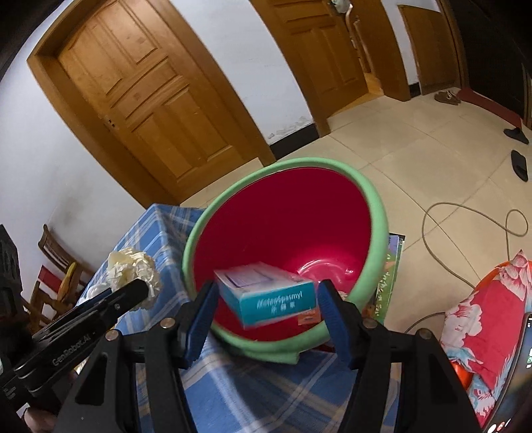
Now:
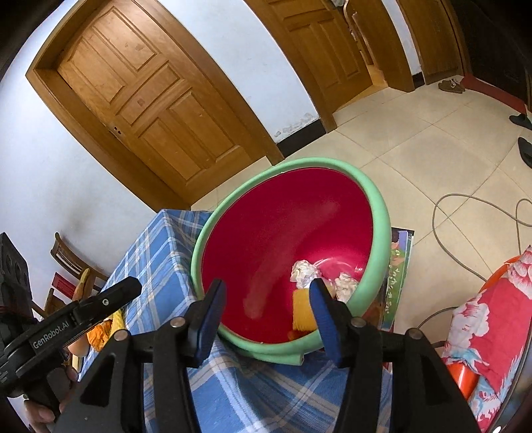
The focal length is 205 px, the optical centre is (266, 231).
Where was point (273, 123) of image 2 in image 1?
[268, 125]
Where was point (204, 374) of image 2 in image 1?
[197, 371]
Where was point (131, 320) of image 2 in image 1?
hidden
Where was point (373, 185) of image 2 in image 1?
[372, 186]
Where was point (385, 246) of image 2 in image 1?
[382, 248]
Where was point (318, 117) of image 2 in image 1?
[313, 121]
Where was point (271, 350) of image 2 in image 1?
[265, 348]
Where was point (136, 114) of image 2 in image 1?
[131, 108]
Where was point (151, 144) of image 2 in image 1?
[144, 139]
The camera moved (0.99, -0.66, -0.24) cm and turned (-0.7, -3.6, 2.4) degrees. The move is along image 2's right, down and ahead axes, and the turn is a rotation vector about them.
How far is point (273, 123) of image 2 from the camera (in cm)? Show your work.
In image 1: (268, 125)
Lens distortion: too large to triangulate
Depth ≈ 114.8 cm
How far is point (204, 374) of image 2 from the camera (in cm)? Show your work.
In image 1: (197, 371)
Lens distortion: too large to triangulate
Depth ≈ 13.8 cm
